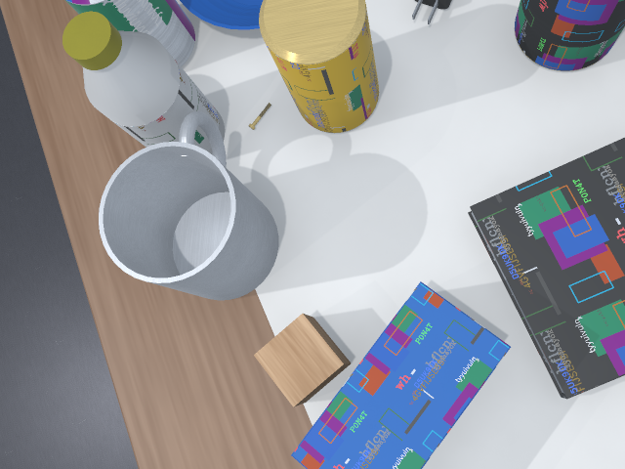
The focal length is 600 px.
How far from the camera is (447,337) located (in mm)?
350

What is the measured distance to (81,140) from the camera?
51.2 cm

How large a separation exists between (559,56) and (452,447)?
0.284 m

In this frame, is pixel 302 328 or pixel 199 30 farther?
pixel 199 30

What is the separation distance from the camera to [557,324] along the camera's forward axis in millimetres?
397

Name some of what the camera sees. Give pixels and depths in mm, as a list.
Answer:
- can [323,59]: 355 mm
- bottle [136,81]: 366 mm
- cube [302,360]: 398 mm
- mug [187,219]: 475 mm

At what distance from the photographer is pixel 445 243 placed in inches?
17.29

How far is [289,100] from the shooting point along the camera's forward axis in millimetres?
484

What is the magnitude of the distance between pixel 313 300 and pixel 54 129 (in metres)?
0.274

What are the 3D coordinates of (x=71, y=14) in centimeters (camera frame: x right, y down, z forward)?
(-21.6, -19.8, 53.9)

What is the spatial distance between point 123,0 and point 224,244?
0.189 m

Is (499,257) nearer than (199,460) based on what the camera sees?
Yes

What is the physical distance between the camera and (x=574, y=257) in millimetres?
403

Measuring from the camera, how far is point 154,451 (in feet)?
1.468

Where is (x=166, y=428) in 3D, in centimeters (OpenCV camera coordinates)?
(-10.9, 14.5, 44.9)

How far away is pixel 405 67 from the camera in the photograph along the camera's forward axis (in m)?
0.472

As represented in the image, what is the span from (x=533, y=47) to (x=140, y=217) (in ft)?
1.006
